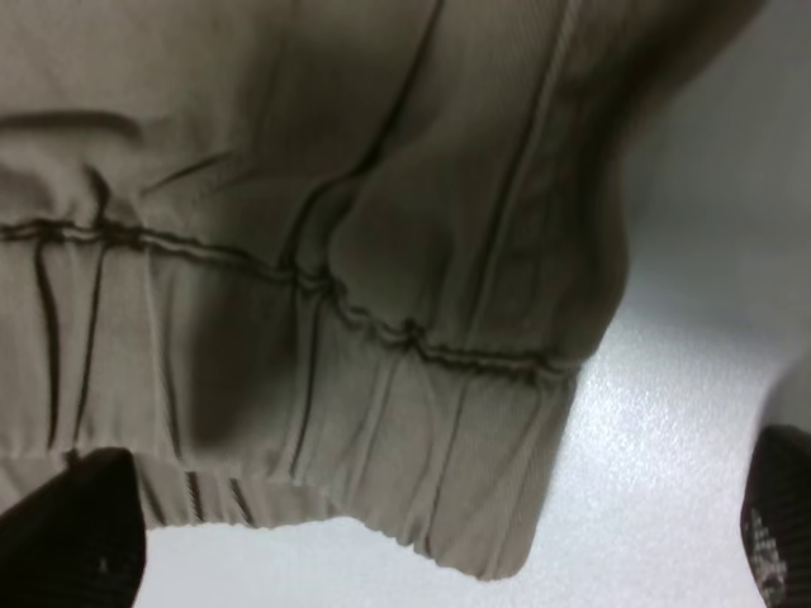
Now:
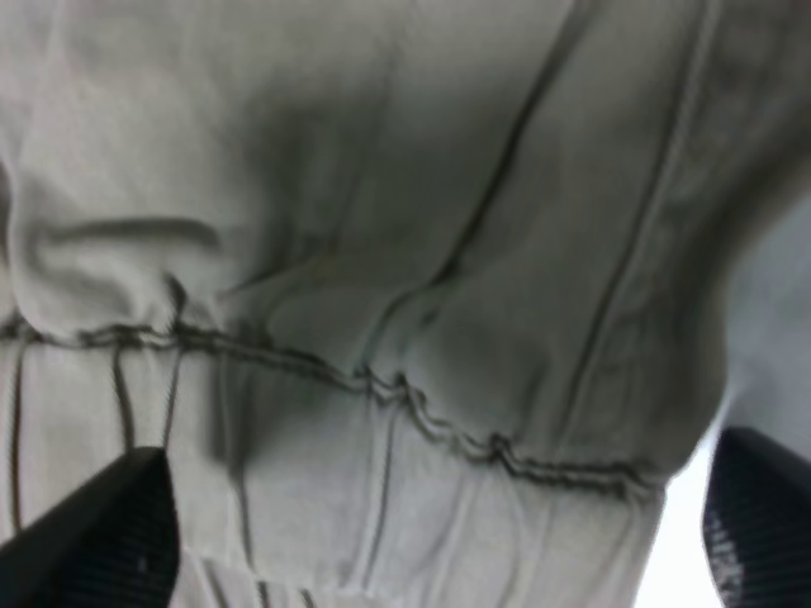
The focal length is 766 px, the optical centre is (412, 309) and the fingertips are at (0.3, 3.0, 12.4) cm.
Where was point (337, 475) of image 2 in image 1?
[264, 367]
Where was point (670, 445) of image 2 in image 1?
[578, 332]
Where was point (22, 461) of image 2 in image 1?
out of view
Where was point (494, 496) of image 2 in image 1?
[408, 381]
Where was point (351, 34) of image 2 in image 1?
out of view
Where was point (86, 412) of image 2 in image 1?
[8, 307]
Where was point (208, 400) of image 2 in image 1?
[133, 296]
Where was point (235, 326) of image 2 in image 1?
[159, 221]
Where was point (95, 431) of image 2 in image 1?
[18, 326]
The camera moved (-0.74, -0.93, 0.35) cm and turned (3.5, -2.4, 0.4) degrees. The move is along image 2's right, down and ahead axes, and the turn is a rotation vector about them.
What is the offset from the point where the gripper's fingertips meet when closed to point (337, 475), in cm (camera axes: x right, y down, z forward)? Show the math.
Match in image 1: (264, 367)
Lens distortion: small
Corrected for the turn = (264, 367) rotated by (-3.5, 2.4, -0.4) degrees = (297, 415)
Disparity in y = 415 - 475 = -60 px
Pixels from centre = 415 - 309 = 106 px
Depth = (focal length · move down - pixels from centre · move ahead) / disparity = (766 · (-0.93) - 106 · 0.35) / (-60) = (-712.38 - 37.1) / (-60) = -749.48 / (-60) = 12.5 cm
Right of the camera = (x - centre x) · depth / focal length = (337 - 412) · 12.5 / 766 = -1.2 cm
Down from the camera = (y - centre y) · depth / focal length = (475 - 309) · 12.5 / 766 = 2.7 cm
From the fingertips = (right, down, depth) - fingertips = (-1.2, 2.7, 12.5) - (0.3, 3.0, 12.4) = (-1.5, -0.3, 0.1) cm
Would the fingertips close on that exact spot? yes
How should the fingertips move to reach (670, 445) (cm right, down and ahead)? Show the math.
Match in image 1: (578, 332)
Lens distortion: small
Corrected for the turn = (578, 332) rotated by (-3.5, 2.4, -0.4) degrees = (613, 378)
Disparity in y = 378 - 445 = -67 px
Pixels from centre = 378 - 309 = 69 px
Depth = (focal length · move down - pixels from centre · move ahead) / disparity = (766 · (-0.93) - 69 · 0.35) / (-67) = (-712.38 - 24.15) / (-67) = -736.53 / (-67) = 11.0 cm
Right of the camera = (x - centre x) · depth / focal length = (670 - 412) · 11.0 / 766 = 3.7 cm
Down from the camera = (y - centre y) · depth / focal length = (445 - 309) · 11.0 / 766 = 2.0 cm
From the fingertips = (right, down, depth) - fingertips = (3.7, 2.0, 11.0) - (0.3, 3.0, 12.4) = (3.4, -1.0, -1.4) cm
Would the fingertips close on that exact spot? maybe
